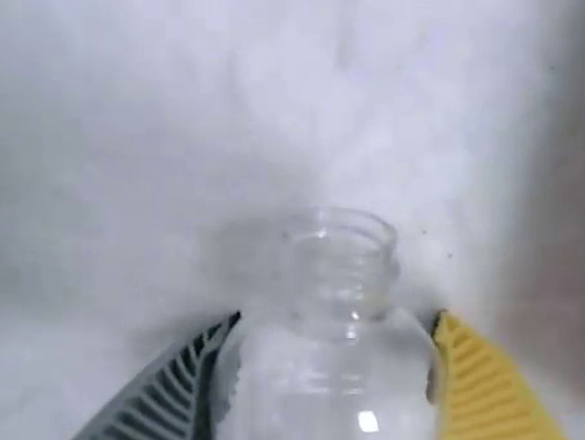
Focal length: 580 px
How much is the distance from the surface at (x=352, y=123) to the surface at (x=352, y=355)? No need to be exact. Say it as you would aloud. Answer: four centimetres
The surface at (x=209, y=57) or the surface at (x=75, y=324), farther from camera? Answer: the surface at (x=75, y=324)
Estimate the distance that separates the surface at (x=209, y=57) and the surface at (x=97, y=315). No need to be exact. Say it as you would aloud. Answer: six centimetres
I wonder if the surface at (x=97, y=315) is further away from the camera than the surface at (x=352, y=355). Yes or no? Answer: yes
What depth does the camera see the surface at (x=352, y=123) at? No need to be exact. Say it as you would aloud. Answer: eleven centimetres
